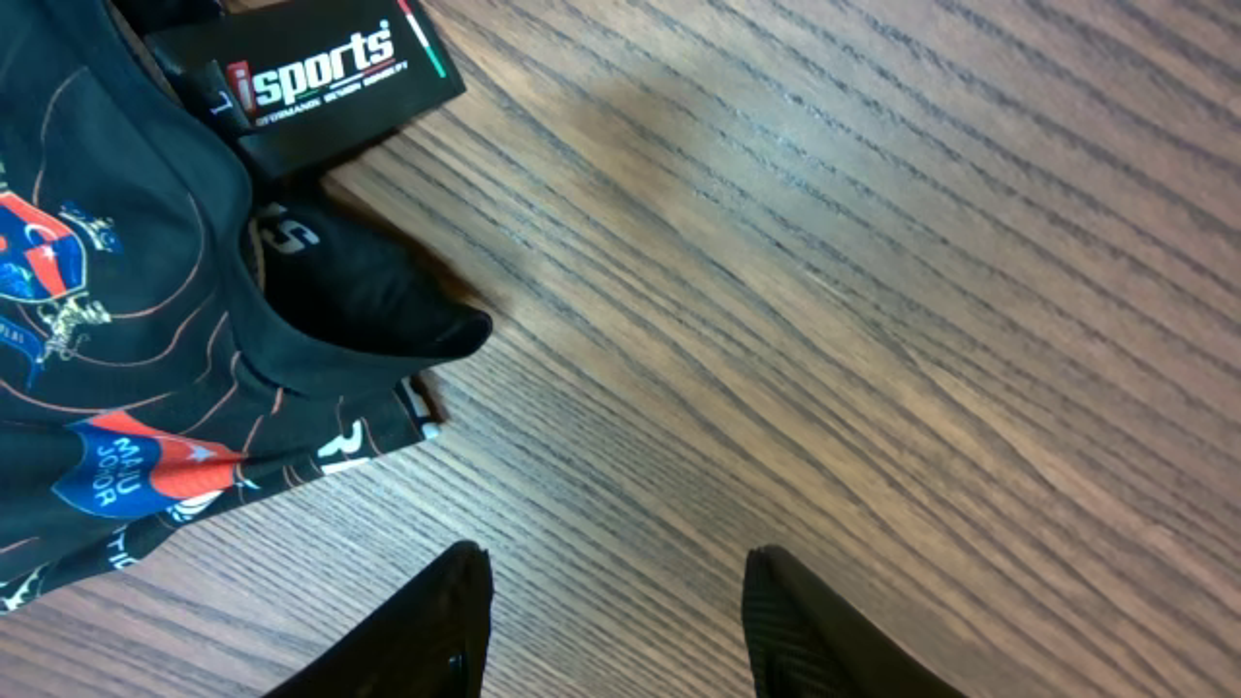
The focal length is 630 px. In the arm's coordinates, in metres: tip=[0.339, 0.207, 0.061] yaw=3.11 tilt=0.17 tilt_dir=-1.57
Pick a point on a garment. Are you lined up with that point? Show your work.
Garment: pixel (222, 336)
Spot straight below the gripper: (617, 413)
Offset right in the image ≈ -0.091 m
Offset up in the image ≈ 0.023 m
Image right, in the arm's axes = (cos(yaw), sin(yaw)) = (cos(3.11), sin(3.11)) = (-1.000, 0.032)
Image up, in the arm's axes = (-sin(yaw), cos(yaw)) = (-0.032, -1.000)
Move = offset right × image right + offset up × image up = -0.091 × (-1.000, 0.032) + 0.023 × (-0.032, -1.000) = (0.090, -0.026) m
New position = tip + move = (0.339, 0.207) + (0.090, -0.026) = (0.429, 0.181) m
Distance to move = √(0.090² + (-0.026)²) = 0.094 m
Lined up (within 0.02 m)? 0.094 ≥ 0.02, so no
